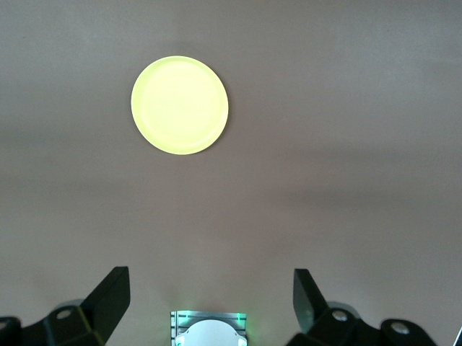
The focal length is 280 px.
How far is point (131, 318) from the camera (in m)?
0.719
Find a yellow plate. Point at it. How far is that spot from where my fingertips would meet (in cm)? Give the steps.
Where the fingertips would meet: at (214, 275), depth ≈ 16.4 cm
Yellow plate: at (178, 95), depth ≈ 54.1 cm
Ahead = object depth − fingertip depth = 54.1 − 16.4 = 37.7 cm
Right of the fingertips ≈ -9.4 cm
Down from the fingertips ≈ -21.3 cm
Straight-line distance = √(ahead² + right² + down²) = √(37.7² + (-9.4)² + (-21.3)²) = 44.3 cm
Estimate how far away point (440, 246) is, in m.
0.654
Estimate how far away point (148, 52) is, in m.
0.519
